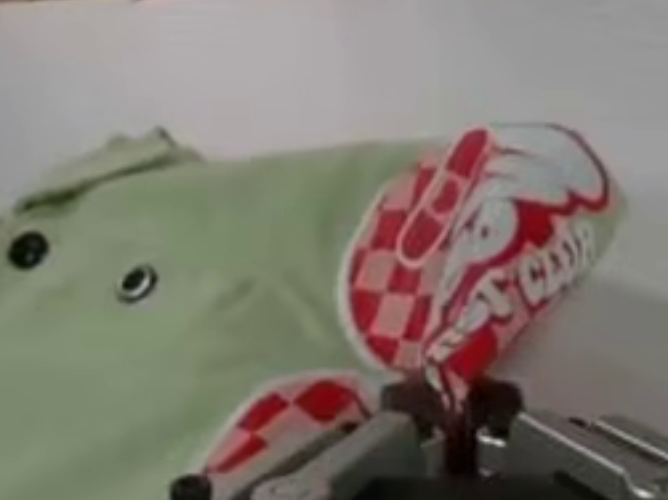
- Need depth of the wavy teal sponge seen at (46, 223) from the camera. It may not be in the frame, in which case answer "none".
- none
- Compute the depth of the shirt seen at (78, 373) in camera coordinates. It may not be in the frame, in which case answer "none".
- Roughly 30.9 cm
